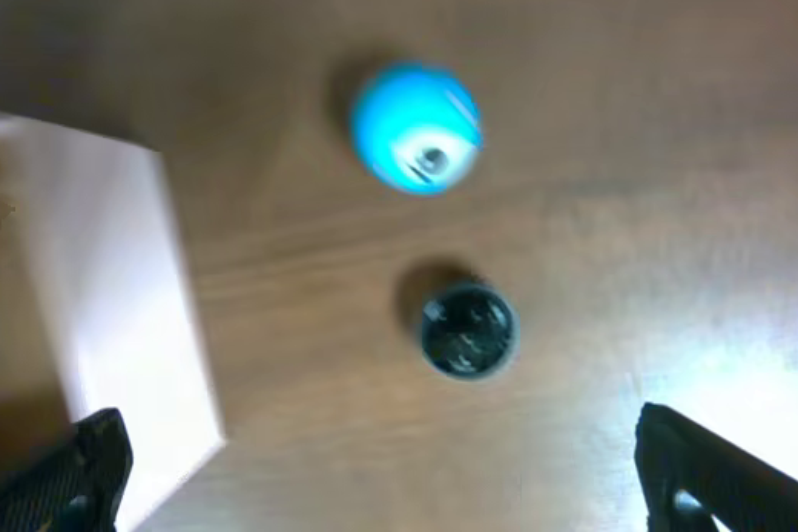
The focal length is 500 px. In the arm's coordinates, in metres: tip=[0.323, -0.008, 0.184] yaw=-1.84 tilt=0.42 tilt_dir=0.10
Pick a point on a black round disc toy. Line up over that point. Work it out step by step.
Black round disc toy: at (470, 324)
Where the gripper would land: (421, 310)
Offset right in the image ≈ 0.025 m
Offset up in the image ≈ -0.005 m
Image right, in the arm's axes = (cos(yaw), sin(yaw)) = (cos(-1.84), sin(-1.84)) = (-0.266, -0.964)
Image up, in the arm's axes = (-sin(yaw), cos(yaw)) = (0.964, -0.266)
Move = offset right × image right + offset up × image up = 0.025 × (-0.266, -0.964) + (-0.005) × (0.964, -0.266) = (-0.011, -0.023) m
New position = tip + move = (0.323, -0.008) + (-0.011, -0.023) = (0.312, -0.031) m
Length of the move = √((-0.011)² + (-0.023)²) = 0.025 m
Already lined up (within 0.02 m)? 0.025 ≥ 0.02, so no
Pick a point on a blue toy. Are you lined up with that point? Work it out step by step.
Blue toy: at (415, 112)
Where the gripper would land: (421, 310)
Offset right in the image ≈ -0.001 m
Offset up in the image ≈ 0.094 m
Image right, in the arm's axes = (cos(yaw), sin(yaw)) = (cos(-1.84), sin(-1.84)) = (-0.266, -0.964)
Image up, in the arm's axes = (-sin(yaw), cos(yaw)) = (0.964, -0.266)
Move = offset right × image right + offset up × image up = -0.001 × (-0.266, -0.964) + 0.094 × (0.964, -0.266) = (0.091, -0.024) m
New position = tip + move = (0.323, -0.008) + (0.091, -0.024) = (0.414, -0.032) m
Length of the move = √(0.091² + (-0.024)²) = 0.094 m
Lined up (within 0.02 m)? 0.094 ≥ 0.02, so no
